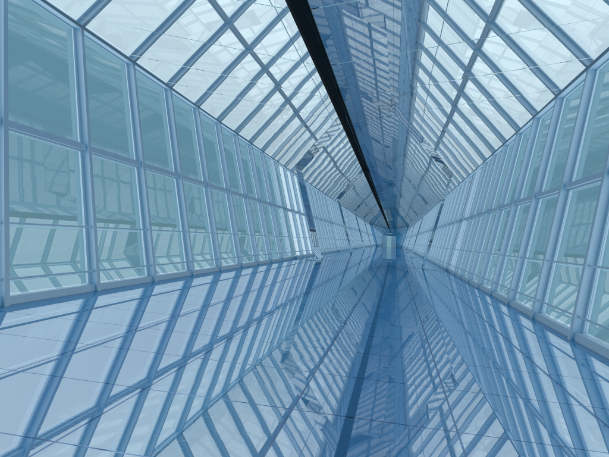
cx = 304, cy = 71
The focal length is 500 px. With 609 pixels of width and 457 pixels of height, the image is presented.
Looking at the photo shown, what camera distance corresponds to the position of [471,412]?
134 inches

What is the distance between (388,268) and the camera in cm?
2113

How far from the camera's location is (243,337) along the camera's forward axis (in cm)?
526

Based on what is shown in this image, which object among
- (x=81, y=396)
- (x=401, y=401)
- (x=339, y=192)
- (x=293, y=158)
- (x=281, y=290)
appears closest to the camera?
(x=81, y=396)

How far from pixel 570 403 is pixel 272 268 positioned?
13075 mm

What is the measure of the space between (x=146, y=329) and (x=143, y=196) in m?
5.29

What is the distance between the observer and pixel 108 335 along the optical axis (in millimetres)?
4874

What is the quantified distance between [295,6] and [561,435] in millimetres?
4626

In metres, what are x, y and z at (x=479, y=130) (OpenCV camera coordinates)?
(4.92, 1.64, 14.15)

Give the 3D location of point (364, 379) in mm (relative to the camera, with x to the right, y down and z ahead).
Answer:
(478, 2441, 3987)

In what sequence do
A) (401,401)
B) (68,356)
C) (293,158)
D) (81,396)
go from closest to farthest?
1. (81,396)
2. (401,401)
3. (68,356)
4. (293,158)

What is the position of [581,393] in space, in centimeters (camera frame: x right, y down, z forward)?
(224, 260, 406)

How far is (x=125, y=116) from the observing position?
38.9m

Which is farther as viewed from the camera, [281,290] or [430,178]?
[430,178]

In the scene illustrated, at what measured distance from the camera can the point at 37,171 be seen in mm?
40117

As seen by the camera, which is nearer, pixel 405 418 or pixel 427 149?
pixel 405 418

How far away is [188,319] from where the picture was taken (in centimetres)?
603

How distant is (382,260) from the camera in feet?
96.0

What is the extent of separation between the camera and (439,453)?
2.69 m

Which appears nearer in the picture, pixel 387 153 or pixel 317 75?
pixel 317 75

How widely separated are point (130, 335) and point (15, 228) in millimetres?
40916

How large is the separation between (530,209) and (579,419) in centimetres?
800

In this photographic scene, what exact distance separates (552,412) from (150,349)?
10.6 ft
